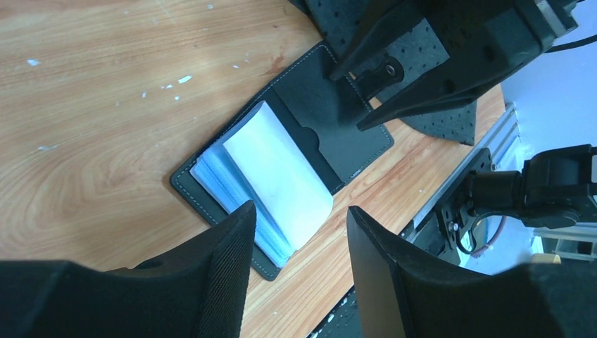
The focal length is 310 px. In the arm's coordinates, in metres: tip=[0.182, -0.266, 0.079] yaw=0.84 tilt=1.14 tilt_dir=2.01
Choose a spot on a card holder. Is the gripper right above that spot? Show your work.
Card holder: pixel (319, 105)
Where the gripper would land: (233, 208)
Offset right in the image ≈ 0.061 m
Offset up in the image ≈ 0.082 m
Image right, in the arm's axes = (cos(yaw), sin(yaw)) = (cos(0.84), sin(0.84)) = (0.667, 0.745)
Image up, in the arm's axes = (-sin(yaw), cos(yaw)) = (-0.745, 0.667)
Move = offset right × image right + offset up × image up = 0.061 × (0.667, 0.745) + 0.082 × (-0.745, 0.667) = (-0.020, 0.100) m
Goal = tip + move = (0.182, -0.266) + (-0.020, 0.100) = (0.162, -0.166) m
Length of the move = √((-0.020)² + 0.100²) = 0.102 m
Lined up (within 0.02 m)? 0.102 ≥ 0.02, so no
